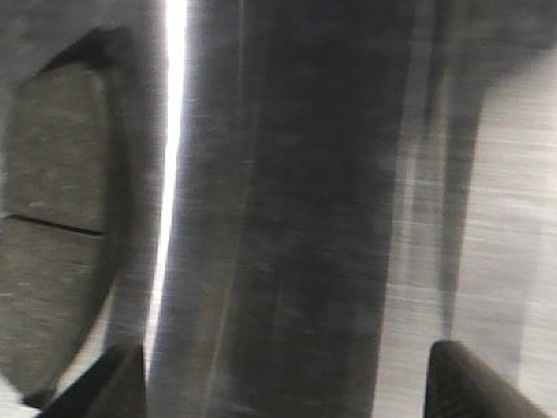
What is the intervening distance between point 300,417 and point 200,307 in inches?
1.75

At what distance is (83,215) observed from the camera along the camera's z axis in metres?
0.204

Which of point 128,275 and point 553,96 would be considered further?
point 128,275

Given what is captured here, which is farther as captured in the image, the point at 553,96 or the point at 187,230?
the point at 187,230

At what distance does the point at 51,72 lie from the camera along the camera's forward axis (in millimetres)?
205

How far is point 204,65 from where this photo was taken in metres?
0.200

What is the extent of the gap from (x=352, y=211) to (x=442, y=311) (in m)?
0.038

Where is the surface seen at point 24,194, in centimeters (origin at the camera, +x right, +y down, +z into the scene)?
(-7.8, -0.4, 21.0)

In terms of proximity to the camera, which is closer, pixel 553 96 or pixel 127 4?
pixel 553 96

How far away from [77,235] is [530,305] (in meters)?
0.133

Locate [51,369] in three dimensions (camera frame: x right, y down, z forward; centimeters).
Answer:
(-7.1, 5.0, 21.3)

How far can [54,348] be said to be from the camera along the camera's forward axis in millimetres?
212

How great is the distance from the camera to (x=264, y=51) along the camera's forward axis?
0.197m

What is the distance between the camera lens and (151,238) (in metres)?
0.205

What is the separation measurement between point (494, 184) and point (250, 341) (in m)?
0.084

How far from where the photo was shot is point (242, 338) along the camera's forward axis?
203 millimetres

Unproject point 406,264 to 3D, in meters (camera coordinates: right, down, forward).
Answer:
(0.036, 0.016, 0.193)

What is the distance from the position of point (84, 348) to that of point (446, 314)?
0.364 ft

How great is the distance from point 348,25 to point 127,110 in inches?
2.73

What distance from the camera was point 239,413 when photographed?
0.204m

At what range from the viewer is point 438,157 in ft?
0.621
